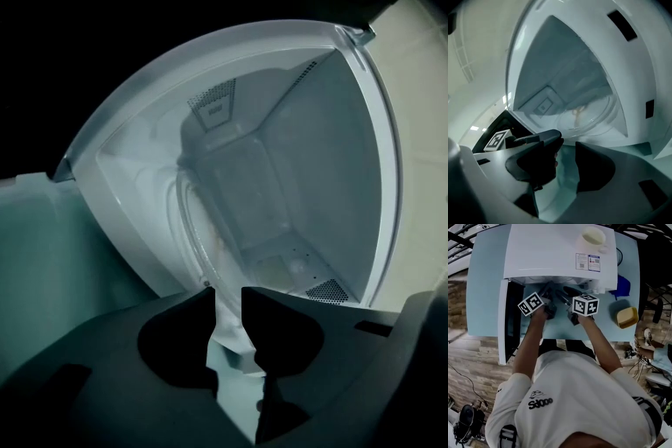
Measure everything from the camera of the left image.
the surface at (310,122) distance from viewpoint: 12.5 centimetres
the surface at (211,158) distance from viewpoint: 28.5 centimetres
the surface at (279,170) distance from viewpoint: 27.2 centimetres
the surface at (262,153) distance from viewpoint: 28.2 centimetres
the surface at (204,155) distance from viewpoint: 27.6 centimetres
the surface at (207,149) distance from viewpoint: 26.4 centimetres
